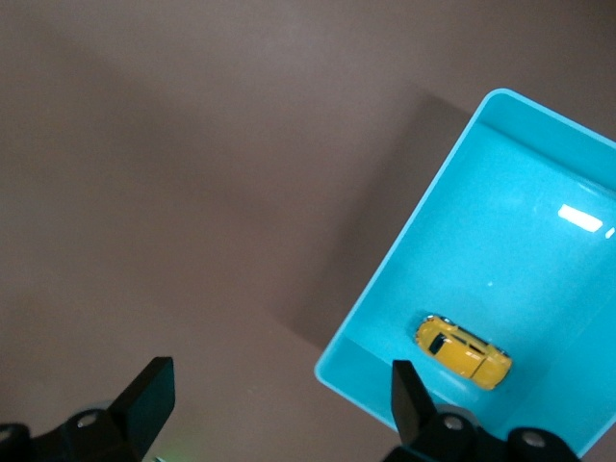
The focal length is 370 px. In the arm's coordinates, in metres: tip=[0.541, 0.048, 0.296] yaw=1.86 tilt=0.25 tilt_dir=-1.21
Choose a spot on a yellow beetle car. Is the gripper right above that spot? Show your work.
Yellow beetle car: at (444, 341)
Where the gripper would land: (360, 250)
Error right in the image ≈ 0.096 m
Error up in the image ≈ -0.095 m
Image right, in the arm's axes = (cos(yaw), sin(yaw)) = (cos(1.86), sin(1.86)) = (-0.285, 0.958)
Image up, in the arm's axes = (-sin(yaw), cos(yaw)) = (-0.958, -0.285)
Move = error right × image right + error up × image up = 0.096 × (-0.285, 0.958) + (-0.095) × (-0.958, -0.285) = (0.064, 0.119) m
New position = tip + move = (0.541, 0.048) + (0.064, 0.119) = (0.605, 0.167) m
Length of the move = √(0.064² + 0.119²) = 0.135 m
Lined up (within 0.02 m)? 0.135 ≥ 0.02, so no
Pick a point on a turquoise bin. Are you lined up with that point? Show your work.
Turquoise bin: at (503, 250)
Where the gripper would land: (360, 250)
Error right in the image ≈ 0.157 m
Error up in the image ≈ 0.004 m
Image right, in the arm's axes = (cos(yaw), sin(yaw)) = (cos(1.86), sin(1.86)) = (-0.285, 0.958)
Image up, in the arm's axes = (-sin(yaw), cos(yaw)) = (-0.958, -0.285)
Move = error right × image right + error up × image up = 0.157 × (-0.285, 0.958) + 0.004 × (-0.958, -0.285) = (-0.049, 0.149) m
New position = tip + move = (0.541, 0.048) + (-0.049, 0.149) = (0.492, 0.197) m
Length of the move = √((-0.049)² + 0.149²) = 0.157 m
Lined up (within 0.02 m)? 0.157 ≥ 0.02, so no
